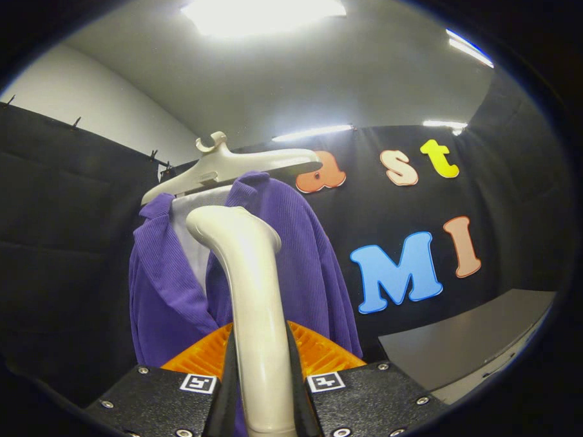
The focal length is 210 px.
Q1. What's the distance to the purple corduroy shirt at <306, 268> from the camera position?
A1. 25.9 centimetres

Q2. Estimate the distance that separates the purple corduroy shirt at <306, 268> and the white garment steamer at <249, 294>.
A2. 15.3 centimetres

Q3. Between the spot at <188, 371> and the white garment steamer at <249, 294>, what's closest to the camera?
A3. The spot at <188, 371>

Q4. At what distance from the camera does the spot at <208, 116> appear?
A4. 180.4 centimetres

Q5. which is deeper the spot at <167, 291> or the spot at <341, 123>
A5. The spot at <341, 123>

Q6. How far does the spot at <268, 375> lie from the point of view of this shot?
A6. 7.1 centimetres

